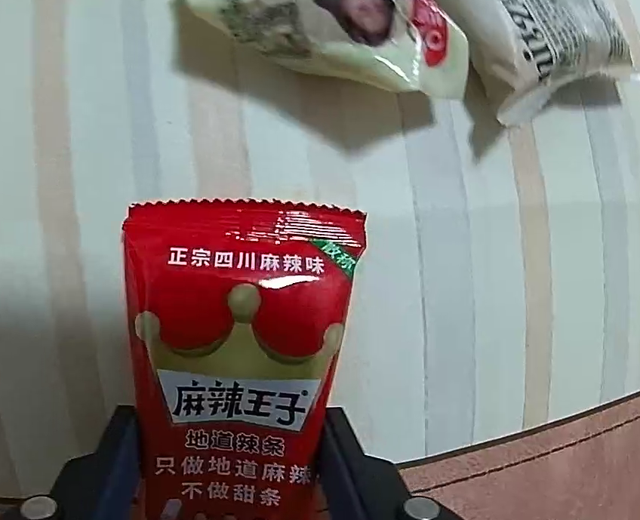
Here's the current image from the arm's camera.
Prompt: Report the depth value at the spot at <119, 393>.
Response: 109 millimeters

Prompt: What's the as-the-crow-flies distance from the spot at <214, 277> to the spot at <345, 490>?
Response: 50 millimeters

Prompt: How far is the red spicy-strip packet at <239, 390> from me, looking through this camera? (Use 'NOT_FOUND' if it's out of view.)
Response: 94 millimeters

